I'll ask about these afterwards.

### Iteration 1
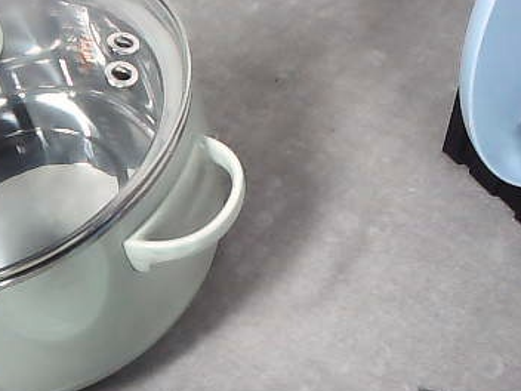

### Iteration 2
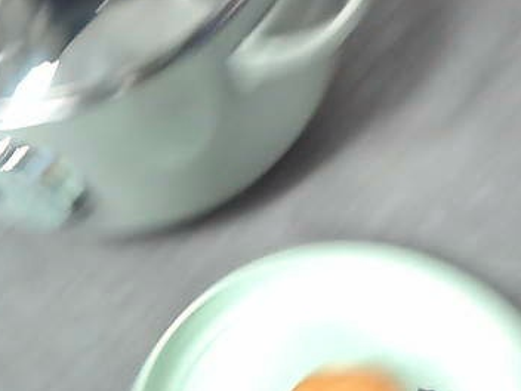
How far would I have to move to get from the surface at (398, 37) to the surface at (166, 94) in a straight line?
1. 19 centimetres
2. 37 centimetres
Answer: 1.
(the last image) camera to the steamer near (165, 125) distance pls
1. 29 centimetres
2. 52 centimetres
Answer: 1.
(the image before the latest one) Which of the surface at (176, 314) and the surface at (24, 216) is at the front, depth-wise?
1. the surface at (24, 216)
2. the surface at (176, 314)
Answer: 2.
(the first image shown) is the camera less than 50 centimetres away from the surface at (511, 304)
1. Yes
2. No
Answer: 1.
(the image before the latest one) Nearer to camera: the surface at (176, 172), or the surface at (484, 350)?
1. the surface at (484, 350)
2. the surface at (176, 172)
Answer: 2.
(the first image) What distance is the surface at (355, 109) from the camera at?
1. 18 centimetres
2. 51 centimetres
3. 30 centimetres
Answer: 2.
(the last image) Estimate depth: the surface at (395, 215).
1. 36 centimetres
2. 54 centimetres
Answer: 1.
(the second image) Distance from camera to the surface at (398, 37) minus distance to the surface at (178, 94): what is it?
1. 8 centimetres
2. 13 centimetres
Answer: 2.
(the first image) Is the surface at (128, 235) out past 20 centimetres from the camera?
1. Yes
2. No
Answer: 1.
